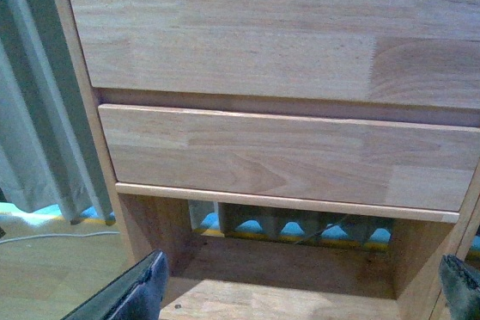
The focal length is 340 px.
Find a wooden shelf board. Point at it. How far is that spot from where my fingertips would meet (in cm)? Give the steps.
Where the fingertips would meet: at (302, 264), depth ≈ 10.2 cm
Wooden shelf board: at (309, 294), depth ≈ 78.4 cm
Forward = object depth − fingertip depth = 78.4 − 10.2 = 68.2 cm
Right of the fingertips ≈ 7.7 cm
Down from the fingertips ≈ 21.2 cm
Distance = √(forward² + right² + down²) = √(68.2² + 7.7² + 21.2²) = 71.8 cm
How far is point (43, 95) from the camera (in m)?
0.910
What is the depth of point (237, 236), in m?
1.045
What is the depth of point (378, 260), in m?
0.882
